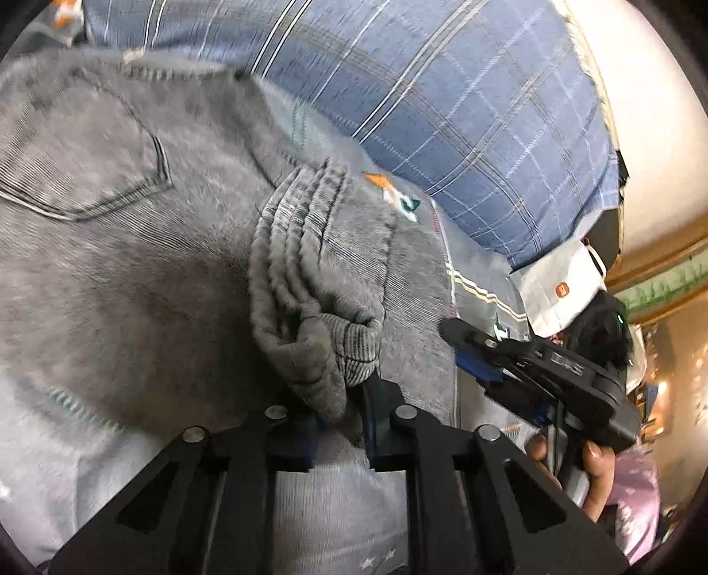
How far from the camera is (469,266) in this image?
357 millimetres

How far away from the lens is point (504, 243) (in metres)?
0.495

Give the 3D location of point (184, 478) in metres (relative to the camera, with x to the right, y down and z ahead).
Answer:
(-0.040, 0.049, 0.048)

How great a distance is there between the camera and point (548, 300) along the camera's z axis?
47.4 centimetres

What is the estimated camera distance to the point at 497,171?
35.6 centimetres

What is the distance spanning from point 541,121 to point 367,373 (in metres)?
0.471

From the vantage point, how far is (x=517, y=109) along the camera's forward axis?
0.898 ft

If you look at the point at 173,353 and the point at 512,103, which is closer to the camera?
the point at 173,353

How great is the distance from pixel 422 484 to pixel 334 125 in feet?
1.137

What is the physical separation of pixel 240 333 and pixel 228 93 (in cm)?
17.5

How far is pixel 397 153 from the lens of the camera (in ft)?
1.094

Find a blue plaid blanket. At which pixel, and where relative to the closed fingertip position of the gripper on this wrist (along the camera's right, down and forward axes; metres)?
(443, 111), offset (0.132, -0.264, 0.149)

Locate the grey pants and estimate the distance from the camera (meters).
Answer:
(133, 274), 0.103 meters

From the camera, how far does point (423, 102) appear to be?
0.883 ft

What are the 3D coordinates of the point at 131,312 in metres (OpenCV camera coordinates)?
(-0.098, 0.011, 0.099)

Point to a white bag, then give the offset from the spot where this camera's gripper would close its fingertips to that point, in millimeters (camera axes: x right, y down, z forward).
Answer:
(562, 288), offset (482, -36, 318)

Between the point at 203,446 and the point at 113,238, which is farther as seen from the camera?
the point at 113,238

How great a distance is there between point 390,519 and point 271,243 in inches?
8.67

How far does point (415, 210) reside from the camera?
1.059 ft
